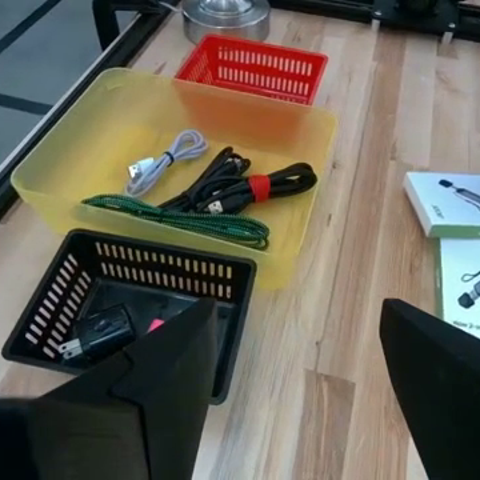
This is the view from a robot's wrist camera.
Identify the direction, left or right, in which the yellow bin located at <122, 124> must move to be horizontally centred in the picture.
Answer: right
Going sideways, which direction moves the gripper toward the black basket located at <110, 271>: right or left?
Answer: left
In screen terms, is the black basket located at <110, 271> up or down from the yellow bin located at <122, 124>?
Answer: down
